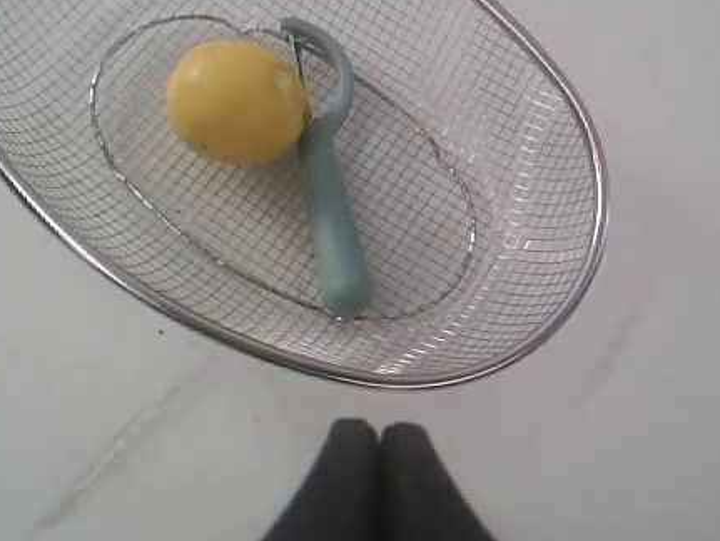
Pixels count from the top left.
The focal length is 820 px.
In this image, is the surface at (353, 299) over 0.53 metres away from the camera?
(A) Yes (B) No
B
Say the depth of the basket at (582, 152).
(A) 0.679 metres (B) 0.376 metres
B
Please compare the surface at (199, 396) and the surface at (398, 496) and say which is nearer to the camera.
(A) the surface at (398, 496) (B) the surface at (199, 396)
A
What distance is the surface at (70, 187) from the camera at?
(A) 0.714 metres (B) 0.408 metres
B
